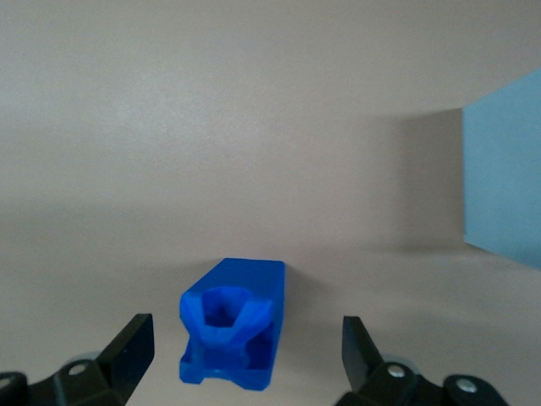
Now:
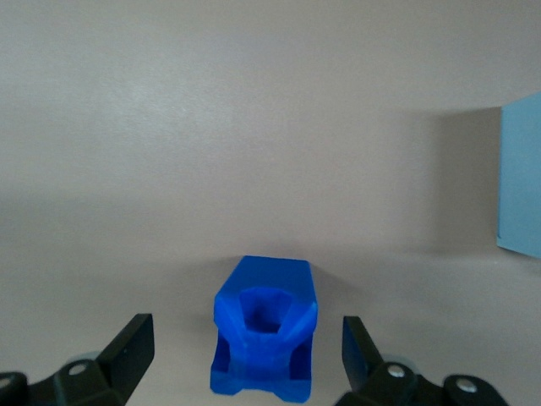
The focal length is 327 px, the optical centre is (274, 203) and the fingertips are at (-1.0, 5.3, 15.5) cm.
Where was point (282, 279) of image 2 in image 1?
[248, 279]
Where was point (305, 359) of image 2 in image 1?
[266, 352]
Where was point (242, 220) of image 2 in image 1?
[221, 225]
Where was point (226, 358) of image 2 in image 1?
[189, 350]
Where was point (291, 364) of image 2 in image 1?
[249, 355]
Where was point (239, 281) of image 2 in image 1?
[208, 281]
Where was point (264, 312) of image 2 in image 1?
[228, 309]
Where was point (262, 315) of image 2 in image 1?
[226, 312]
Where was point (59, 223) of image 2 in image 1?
[58, 232]
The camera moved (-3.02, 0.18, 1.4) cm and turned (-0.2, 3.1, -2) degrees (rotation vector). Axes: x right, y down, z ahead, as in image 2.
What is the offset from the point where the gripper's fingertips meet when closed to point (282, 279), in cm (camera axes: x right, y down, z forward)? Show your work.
Match in image 1: (248, 279)
Lens distortion: small
Without the rotation = (248, 279) rotated by (0.2, -3.1, 2) degrees = (227, 277)
Disparity in x = 227 − 282 = -55 px
Pixels from centre = 227 − 274 = -47 px
Depth = (focal length × move right − pixels from centre × move ahead) / disparity = (327 × (-3.02) − (-47) × 1.4) / (-55) = (-987.54 − (-65.8)) / (-55) = -921.74 / (-55) = 16.8 cm
Right of the camera = (x − centre x) × depth / focal length = (282 − 274) × 16.8 / 327 = 0.4 cm
Down from the camera = (y − centre y) × depth / focal length = (279 − 203) × 16.8 / 327 = 3.9 cm
From the fingertips = (right, down, depth) − fingertips = (0.4, 3.9, 16.8) − (-1.0, 5.3, 15.5) = (1.4, -1.4, 1.3) cm
Would closing now pinch that exact spot? maybe
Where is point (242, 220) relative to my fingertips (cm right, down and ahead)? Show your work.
Match in image 1: (221, 225)
Lens distortion: small
Without the rotation = (221, 225) rotated by (0.2, -3.1, 2) degrees = (202, 222)
Disparity in x = 202 − 242 = -40 px
Pixels from centre = 202 − 274 = -72 px
Depth = (focal length × move right − pixels from centre × move ahead) / disparity = (327 × (-3.02) − (-72) × 1.4) / (-40) = (-987.54 − (-100.8)) / (-40) = -886.74 / (-40) = 22.2 cm
Right of the camera = (x − centre x) × depth / focal length = (242 − 274) × 22.2 / 327 = -2.2 cm
Down from the camera = (y − centre y) × depth / focal length = (220 − 203) × 22.2 / 327 = 1.2 cm
From the fingertips = (right, down, depth) − fingertips = (-2.2, 1.2, 22.2) − (-1.0, 5.3, 15.5) = (-1.2, -4.1, 6.7) cm
Would closing now pinch that exact spot? no
